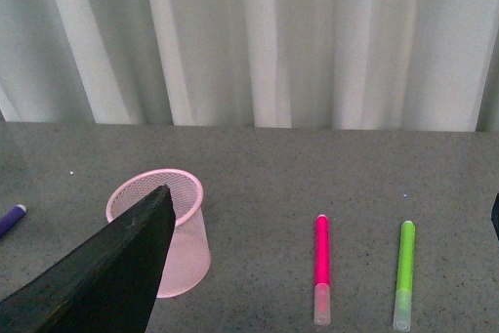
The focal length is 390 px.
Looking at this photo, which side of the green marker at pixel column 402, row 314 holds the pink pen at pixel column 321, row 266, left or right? Left.
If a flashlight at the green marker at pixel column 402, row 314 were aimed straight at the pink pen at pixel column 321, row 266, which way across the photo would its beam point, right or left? Left.
